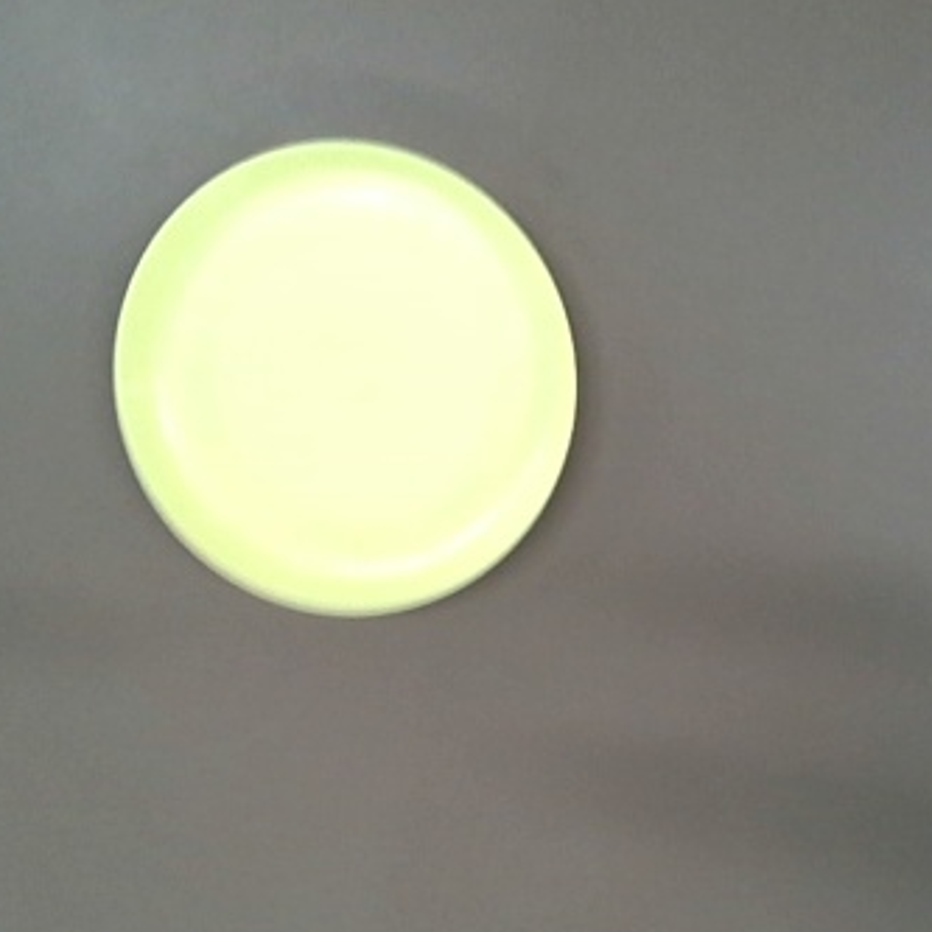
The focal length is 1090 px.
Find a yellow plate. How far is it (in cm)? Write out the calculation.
Location: (345, 345)
Edge pixels: (345, 141), (345, 614)
Apparent span = 614 - 141 = 473 px
Physical span ≈ 18.7 cm
Distance from the camera = focal length × physical span / apparent span = 1090 × 18.7 / 473 = 43.1 cm
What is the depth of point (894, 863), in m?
0.492
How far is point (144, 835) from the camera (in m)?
0.500
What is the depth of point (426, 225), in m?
0.419
